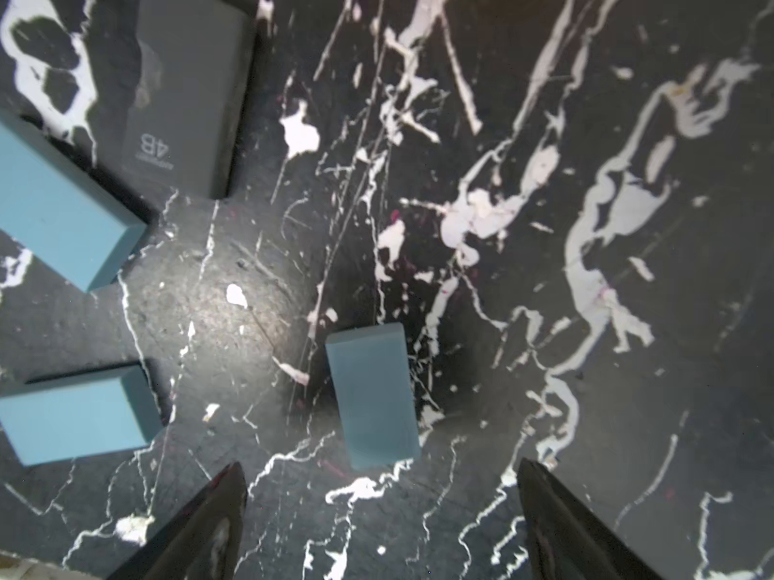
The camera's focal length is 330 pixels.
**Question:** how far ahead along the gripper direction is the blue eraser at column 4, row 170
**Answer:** 1.1 inches from the fingertips.

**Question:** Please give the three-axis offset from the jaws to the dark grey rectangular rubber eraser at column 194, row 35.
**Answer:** It's 1.9 inches to the left, 4.1 inches up and 1.4 inches forward.

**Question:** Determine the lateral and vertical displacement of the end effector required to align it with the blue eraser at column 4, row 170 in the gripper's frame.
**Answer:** Adjust 4.1 inches to the left and 3.0 inches up.

